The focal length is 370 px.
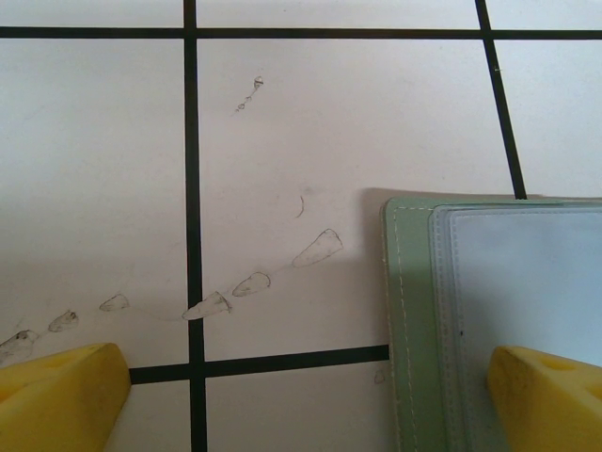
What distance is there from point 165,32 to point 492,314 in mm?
128

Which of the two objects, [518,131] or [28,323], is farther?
[518,131]

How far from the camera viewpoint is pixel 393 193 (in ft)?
0.365

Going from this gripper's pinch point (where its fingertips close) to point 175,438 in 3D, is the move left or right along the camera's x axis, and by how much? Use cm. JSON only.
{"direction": "left", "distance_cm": 3.2}

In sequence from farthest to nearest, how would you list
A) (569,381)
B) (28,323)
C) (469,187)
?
(469,187)
(28,323)
(569,381)

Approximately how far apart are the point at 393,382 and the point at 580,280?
2.51 inches

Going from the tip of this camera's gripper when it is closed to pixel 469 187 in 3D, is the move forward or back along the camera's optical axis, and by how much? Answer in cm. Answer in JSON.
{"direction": "forward", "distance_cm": 2.1}

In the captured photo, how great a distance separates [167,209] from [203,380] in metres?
0.047

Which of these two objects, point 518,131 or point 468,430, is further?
point 518,131

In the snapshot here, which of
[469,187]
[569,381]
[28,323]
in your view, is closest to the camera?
[569,381]

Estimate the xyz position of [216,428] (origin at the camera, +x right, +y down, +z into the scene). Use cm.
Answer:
(-2.1, 5.1, 9.3)

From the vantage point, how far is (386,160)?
0.113 meters

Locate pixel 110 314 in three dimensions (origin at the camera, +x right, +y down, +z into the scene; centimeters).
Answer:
(-4.9, 2.2, 9.6)

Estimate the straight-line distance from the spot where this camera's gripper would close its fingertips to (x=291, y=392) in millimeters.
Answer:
10

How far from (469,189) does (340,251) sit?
0.046m

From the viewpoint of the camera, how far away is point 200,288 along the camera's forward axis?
0.100 metres

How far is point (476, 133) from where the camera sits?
0.389ft

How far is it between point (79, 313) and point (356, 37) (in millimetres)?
117

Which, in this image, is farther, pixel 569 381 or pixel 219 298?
pixel 219 298

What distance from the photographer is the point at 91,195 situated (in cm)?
10.2

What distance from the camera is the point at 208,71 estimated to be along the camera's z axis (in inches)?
4.48

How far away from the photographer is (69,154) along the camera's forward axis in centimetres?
10.4

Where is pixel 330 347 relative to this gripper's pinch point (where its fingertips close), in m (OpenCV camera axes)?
(0.007, -0.002, 0.007)

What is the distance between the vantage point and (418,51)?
0.403ft

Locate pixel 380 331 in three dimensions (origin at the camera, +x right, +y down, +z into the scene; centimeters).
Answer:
(2.2, 2.9, 10.2)

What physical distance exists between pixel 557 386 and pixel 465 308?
32 millimetres

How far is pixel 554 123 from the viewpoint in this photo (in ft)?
0.401
